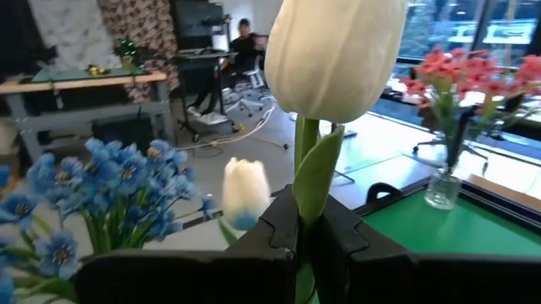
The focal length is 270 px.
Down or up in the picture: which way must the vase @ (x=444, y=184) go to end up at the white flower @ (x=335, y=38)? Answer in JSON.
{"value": "up"}

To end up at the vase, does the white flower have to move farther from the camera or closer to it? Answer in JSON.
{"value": "farther"}

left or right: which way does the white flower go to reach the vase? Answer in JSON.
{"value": "right"}

